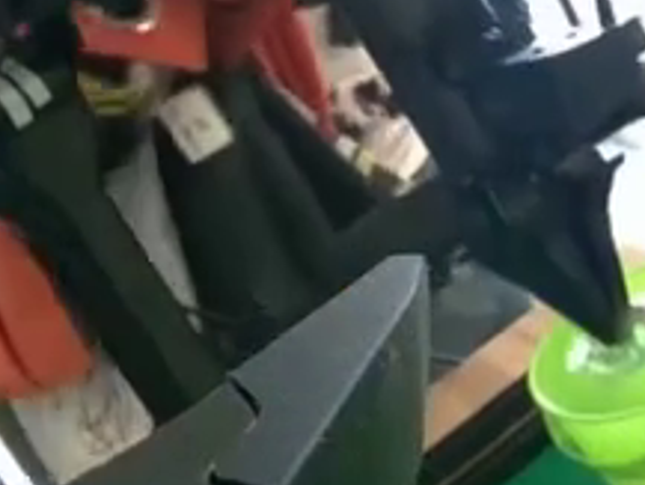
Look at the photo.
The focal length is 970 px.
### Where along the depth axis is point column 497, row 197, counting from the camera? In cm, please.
about 38.2 centimetres

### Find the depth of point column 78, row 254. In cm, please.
about 40.1 centimetres

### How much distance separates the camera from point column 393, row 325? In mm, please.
about 88 millimetres

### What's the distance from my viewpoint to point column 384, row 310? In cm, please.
about 9.1 centimetres

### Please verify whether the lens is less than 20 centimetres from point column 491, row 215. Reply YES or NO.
NO

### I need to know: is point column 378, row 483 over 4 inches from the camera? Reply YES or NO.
NO

